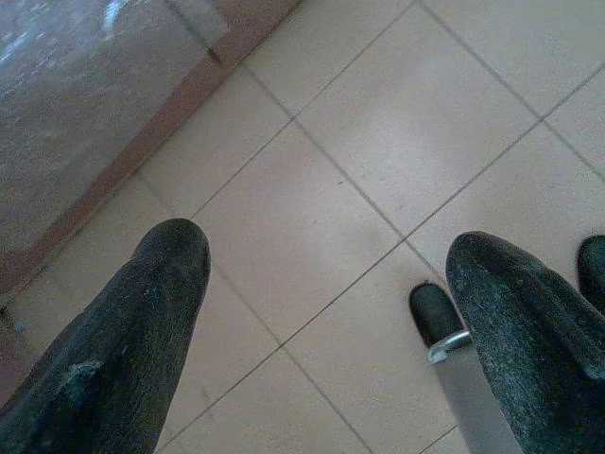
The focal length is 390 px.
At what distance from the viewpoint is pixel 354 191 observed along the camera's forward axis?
66.7 cm

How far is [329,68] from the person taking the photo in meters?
0.67

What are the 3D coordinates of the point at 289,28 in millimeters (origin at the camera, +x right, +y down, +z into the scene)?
(-23, -354, 675)

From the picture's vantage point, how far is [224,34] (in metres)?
0.59

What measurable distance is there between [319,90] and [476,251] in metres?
0.64

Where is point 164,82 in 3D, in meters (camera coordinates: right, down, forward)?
(-0.208, -0.218, 0.571)

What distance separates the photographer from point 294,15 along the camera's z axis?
67.2 cm

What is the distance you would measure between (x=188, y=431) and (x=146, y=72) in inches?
25.93

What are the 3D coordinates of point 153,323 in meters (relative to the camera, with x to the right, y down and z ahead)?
(-0.026, 0.017, 0.068)

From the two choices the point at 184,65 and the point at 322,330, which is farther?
the point at 322,330

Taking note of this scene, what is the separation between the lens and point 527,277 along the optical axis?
0.07m

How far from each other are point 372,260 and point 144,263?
60.7 cm

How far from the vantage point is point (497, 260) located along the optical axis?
8.1 centimetres

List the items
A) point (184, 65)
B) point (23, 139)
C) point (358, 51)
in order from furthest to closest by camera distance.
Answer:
point (358, 51), point (184, 65), point (23, 139)

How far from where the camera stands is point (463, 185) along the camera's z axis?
0.63 meters

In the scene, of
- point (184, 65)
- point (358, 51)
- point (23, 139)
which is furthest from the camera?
point (358, 51)

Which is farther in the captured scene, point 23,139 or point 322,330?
point 322,330

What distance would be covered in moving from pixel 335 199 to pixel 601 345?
62.2 centimetres

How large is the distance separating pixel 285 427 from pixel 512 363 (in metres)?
0.72

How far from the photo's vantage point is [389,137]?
2.137 ft

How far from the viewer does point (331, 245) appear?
67.8 cm

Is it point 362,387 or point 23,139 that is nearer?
point 23,139

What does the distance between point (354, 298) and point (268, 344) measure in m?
0.18
